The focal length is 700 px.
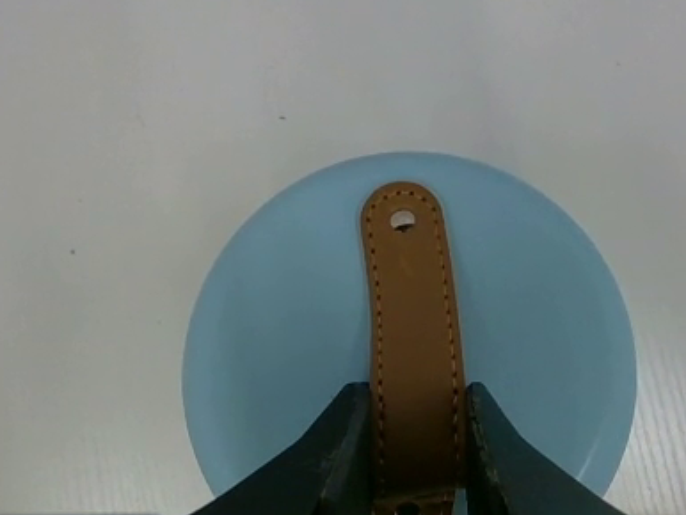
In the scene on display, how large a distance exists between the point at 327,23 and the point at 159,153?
10.3 cm

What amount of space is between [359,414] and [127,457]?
9.37 inches

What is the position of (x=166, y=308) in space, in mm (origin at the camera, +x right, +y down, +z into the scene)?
(-83, 25, 336)

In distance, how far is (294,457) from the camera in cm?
10.2

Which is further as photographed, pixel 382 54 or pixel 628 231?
pixel 382 54

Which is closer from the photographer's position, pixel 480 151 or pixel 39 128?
pixel 480 151

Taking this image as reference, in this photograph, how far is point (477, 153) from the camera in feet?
1.087

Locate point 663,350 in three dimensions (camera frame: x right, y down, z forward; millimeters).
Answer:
(150, 43, 309)

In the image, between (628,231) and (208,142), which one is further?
(208,142)

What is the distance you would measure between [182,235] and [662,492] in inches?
10.05

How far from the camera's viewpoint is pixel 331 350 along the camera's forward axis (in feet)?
0.537

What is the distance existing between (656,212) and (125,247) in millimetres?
253

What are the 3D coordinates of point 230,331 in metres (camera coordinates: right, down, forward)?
(-0.027, 0.018, 0.170)

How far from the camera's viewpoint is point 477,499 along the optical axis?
115mm

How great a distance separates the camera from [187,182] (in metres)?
0.344

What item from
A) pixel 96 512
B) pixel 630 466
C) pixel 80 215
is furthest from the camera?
pixel 80 215

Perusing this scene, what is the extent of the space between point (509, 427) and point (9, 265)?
300 millimetres

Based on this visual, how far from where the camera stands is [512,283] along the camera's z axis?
16.5cm

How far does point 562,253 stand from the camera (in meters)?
0.170

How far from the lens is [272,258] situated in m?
0.173

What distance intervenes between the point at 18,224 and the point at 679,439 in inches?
12.97

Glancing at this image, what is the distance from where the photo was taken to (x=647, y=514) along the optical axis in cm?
29.9

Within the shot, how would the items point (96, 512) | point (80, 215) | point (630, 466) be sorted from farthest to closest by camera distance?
point (80, 215) → point (96, 512) → point (630, 466)
